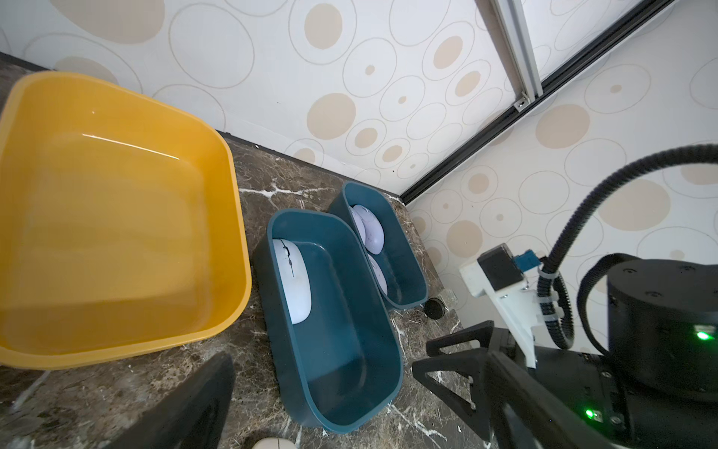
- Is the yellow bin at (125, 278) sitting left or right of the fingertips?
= left
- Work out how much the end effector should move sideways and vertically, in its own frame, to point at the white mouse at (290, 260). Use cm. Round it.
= left: 9, down: 11
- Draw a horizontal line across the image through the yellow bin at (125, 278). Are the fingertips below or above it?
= below
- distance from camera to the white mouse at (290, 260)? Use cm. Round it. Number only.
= 34
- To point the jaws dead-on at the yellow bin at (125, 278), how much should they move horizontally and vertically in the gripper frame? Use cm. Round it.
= left: 21, down: 6
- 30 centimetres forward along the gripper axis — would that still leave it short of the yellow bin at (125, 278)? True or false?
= false
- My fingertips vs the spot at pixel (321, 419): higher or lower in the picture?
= higher
